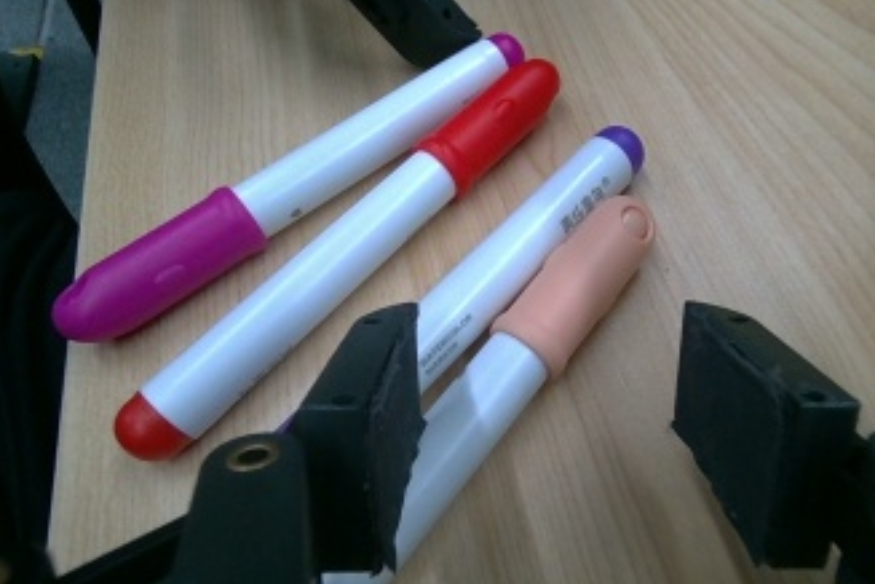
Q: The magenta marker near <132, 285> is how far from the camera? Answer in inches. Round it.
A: ~5 in
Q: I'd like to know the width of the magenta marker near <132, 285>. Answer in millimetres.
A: ~14 mm
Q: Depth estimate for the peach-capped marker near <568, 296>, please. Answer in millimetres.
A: ~123 mm
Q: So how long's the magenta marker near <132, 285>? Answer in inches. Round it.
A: ~5 in
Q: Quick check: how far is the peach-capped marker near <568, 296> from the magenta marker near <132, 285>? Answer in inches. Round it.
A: ~4 in
